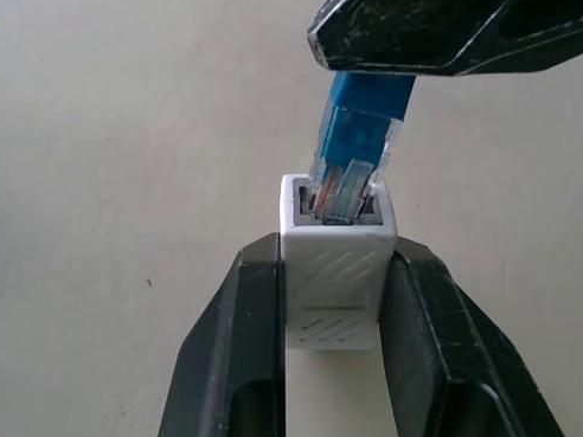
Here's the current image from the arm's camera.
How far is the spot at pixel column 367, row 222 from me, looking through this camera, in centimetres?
8.6 cm.
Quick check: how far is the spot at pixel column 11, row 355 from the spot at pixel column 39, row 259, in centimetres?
2.2 cm.
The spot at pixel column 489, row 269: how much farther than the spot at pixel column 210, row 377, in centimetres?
5.6 cm.
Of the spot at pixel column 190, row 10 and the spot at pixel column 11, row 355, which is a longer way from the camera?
The spot at pixel column 190, row 10.
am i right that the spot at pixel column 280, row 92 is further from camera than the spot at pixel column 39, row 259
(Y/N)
Y.
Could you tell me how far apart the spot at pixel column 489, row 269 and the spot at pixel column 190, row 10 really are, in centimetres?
11.7 cm.
